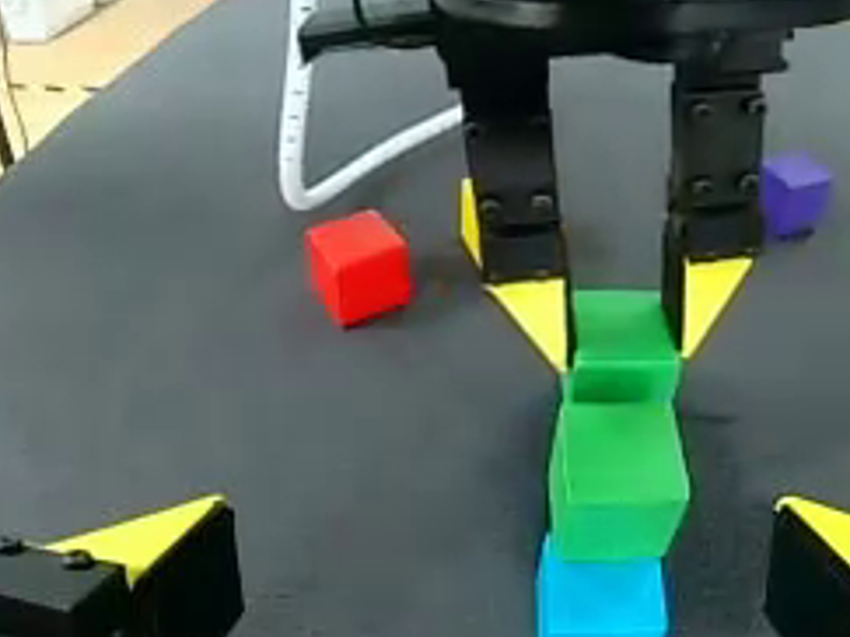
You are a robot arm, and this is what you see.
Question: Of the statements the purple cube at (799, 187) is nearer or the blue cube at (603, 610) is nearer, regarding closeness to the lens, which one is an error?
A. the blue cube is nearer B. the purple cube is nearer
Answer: B

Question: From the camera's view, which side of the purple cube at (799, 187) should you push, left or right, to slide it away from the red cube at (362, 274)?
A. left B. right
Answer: A

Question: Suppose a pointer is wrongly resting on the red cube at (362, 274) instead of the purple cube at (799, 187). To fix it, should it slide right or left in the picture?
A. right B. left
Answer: A

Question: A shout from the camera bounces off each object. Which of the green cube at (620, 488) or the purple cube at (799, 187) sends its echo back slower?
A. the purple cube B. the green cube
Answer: A

